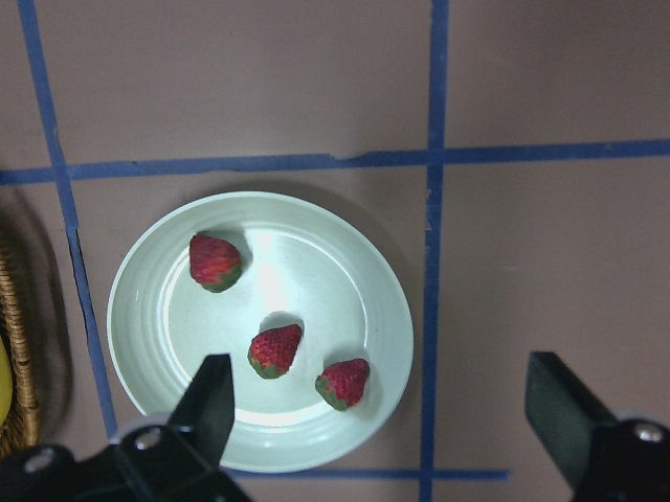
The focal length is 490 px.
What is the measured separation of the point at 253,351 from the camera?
0.310m

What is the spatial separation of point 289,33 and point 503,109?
13.1 centimetres

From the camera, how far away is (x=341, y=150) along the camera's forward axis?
11.71 inches

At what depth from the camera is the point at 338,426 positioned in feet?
1.120

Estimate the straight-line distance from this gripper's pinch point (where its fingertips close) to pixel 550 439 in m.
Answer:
0.054

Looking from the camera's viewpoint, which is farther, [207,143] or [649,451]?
[207,143]

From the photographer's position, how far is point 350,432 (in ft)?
1.108

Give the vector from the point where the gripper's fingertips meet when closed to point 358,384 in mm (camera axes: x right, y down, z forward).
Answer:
(-2, 48, 156)

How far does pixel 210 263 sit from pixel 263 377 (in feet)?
0.264

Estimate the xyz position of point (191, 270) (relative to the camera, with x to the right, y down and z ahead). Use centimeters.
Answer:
(-9.5, 1.3, 30.6)

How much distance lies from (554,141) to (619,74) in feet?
0.160

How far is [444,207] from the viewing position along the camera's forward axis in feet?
0.995

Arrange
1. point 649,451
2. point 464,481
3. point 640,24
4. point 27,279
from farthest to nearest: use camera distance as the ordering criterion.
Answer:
point 464,481
point 27,279
point 640,24
point 649,451

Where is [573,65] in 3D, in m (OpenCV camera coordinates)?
(0.129, -0.103, 0.274)

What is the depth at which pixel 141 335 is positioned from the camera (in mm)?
331

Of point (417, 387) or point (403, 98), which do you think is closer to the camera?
point (403, 98)

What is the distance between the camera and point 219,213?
0.301 m

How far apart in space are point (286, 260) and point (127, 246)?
0.356ft

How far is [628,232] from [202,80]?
27.4 cm

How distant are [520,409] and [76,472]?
1.011ft

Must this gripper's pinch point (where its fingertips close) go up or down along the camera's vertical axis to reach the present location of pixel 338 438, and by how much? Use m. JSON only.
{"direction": "down", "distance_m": 0.094}

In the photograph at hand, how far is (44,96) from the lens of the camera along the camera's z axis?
301 millimetres

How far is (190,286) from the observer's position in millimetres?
325

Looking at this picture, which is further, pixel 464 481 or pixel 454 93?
pixel 464 481

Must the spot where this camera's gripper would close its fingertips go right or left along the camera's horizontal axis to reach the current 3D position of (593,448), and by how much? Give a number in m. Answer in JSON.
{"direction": "right", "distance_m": 0.043}

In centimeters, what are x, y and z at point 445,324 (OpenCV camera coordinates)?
(6.8, 5.0, 32.6)

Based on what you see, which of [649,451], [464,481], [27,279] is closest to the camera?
[649,451]
